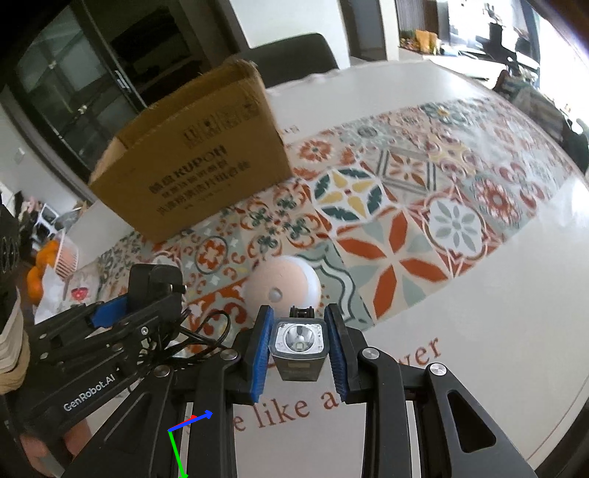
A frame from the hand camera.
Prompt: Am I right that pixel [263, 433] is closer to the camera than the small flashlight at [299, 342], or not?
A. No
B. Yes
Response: A.

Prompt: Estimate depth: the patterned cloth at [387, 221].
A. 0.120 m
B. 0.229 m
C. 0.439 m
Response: B.

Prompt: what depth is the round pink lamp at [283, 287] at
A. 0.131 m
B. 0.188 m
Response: B.

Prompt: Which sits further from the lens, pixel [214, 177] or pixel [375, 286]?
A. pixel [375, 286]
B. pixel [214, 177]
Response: B.

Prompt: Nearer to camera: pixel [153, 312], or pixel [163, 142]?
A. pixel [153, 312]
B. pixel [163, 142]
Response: A.

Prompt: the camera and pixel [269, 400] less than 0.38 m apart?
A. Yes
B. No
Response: A.

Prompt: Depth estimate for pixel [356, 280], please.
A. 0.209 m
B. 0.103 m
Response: A.

